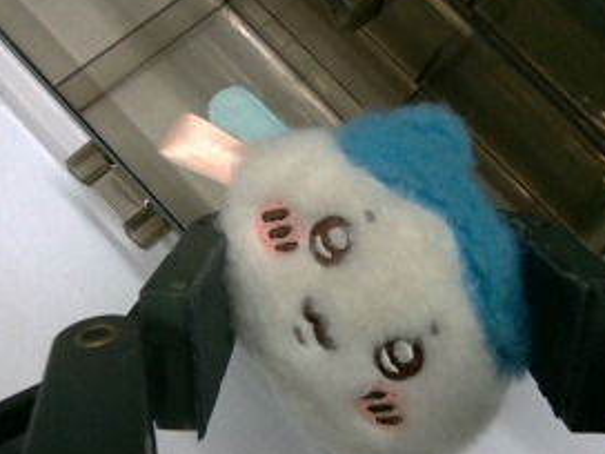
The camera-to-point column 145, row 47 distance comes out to 6.5 in.
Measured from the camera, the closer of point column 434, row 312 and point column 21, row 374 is point column 434, row 312.
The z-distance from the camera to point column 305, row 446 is 5.8 in.
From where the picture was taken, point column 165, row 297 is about 2.4 in away.
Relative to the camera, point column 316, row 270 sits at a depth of 2.6 in.
